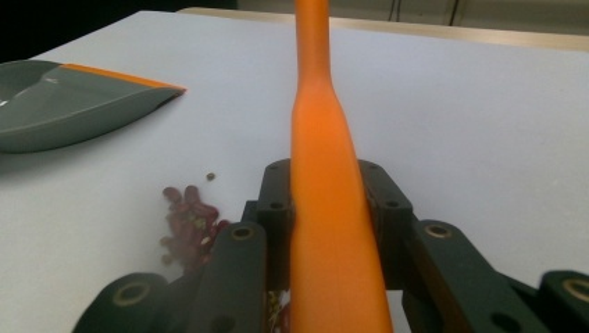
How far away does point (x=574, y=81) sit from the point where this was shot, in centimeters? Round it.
Estimated at 24 centimeters.
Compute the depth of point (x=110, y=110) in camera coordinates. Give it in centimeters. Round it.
That's 23 centimeters.
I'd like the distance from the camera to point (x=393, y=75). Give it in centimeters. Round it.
27 centimeters or so.
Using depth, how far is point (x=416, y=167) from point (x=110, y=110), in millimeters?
223 millimeters
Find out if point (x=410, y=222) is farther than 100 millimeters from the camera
no
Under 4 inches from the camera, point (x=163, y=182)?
no
